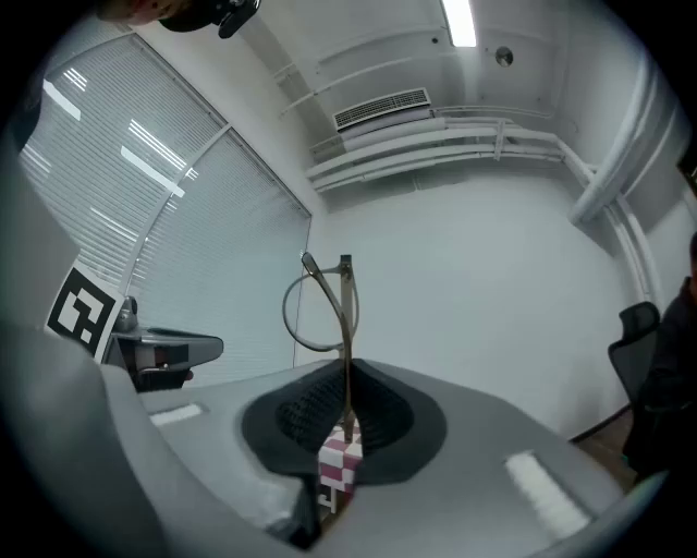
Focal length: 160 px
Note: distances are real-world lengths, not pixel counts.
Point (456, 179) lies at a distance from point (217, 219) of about 7 ft.
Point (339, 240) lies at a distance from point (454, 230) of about 4 ft.
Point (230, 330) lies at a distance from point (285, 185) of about 4 ft.
